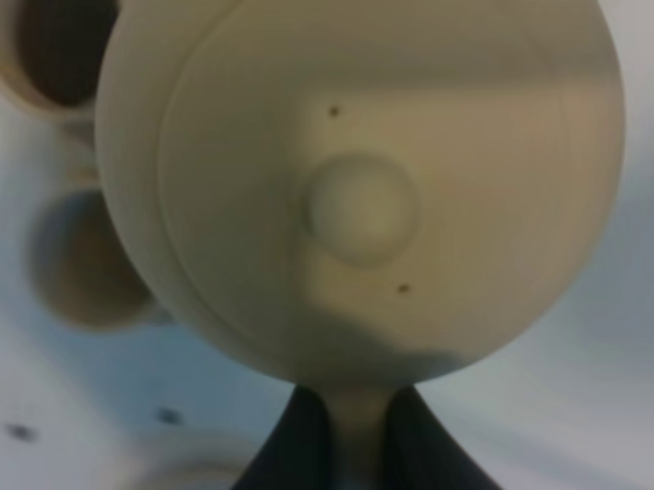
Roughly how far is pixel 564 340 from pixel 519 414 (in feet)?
0.12

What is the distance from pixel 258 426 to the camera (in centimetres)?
28.2

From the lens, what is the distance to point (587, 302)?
0.804ft

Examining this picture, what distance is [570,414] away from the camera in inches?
9.98

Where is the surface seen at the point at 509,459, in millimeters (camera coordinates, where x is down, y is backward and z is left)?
(91, -262, -77)

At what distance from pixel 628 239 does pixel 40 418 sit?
0.27 metres

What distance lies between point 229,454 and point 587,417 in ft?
0.51

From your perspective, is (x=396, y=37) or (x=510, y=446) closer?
(x=396, y=37)

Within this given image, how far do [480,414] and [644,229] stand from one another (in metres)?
0.10

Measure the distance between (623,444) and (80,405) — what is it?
23.7cm

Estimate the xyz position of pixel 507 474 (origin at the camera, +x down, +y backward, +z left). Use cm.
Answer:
(9.8, -26.4, -7.6)

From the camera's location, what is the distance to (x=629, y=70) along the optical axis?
0.23 metres

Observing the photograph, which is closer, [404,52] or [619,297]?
[404,52]

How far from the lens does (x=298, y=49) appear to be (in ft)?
0.28

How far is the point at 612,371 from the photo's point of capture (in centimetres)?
24.7

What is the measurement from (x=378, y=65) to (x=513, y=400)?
0.21 metres

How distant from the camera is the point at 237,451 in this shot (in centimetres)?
28.6

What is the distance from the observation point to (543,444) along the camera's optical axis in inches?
10.16

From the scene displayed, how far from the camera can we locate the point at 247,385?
27.7cm

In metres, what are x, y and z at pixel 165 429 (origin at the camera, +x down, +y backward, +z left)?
(0.086, -0.289, 0.074)

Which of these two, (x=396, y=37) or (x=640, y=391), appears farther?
(x=640, y=391)
